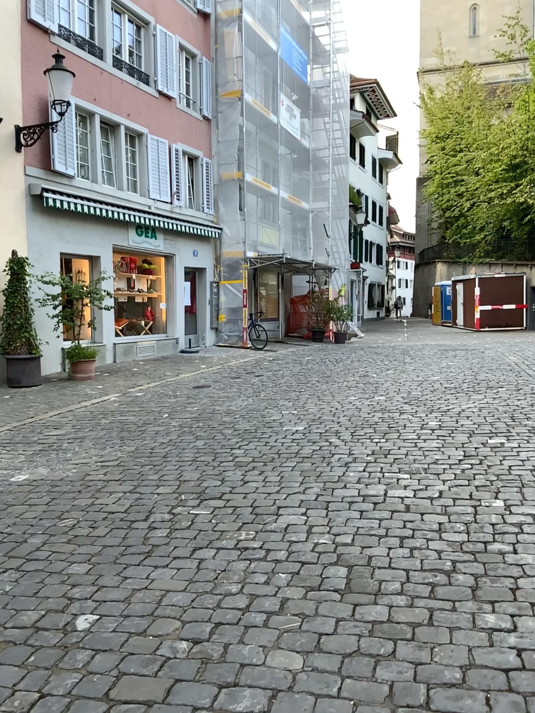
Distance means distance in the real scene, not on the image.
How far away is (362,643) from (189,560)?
45.1 inches

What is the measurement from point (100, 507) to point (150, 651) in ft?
6.14

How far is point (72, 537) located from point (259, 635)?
5.34 feet

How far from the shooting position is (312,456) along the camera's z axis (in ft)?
16.0

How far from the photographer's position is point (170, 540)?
3393 millimetres

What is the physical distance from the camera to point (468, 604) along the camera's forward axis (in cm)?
250

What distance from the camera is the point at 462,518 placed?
340cm

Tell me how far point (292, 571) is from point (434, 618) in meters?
0.75

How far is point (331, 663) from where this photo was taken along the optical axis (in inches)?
85.6

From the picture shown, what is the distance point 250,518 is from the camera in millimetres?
3643

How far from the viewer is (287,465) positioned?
4.70 m

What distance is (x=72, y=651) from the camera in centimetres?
238

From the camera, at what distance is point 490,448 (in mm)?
4730

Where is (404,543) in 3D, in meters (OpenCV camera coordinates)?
(0.72, 1.00, 3.13)

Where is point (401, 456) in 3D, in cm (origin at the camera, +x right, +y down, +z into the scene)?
(105, 81, 470)

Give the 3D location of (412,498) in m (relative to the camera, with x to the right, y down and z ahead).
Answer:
(0.91, 0.92, 3.77)
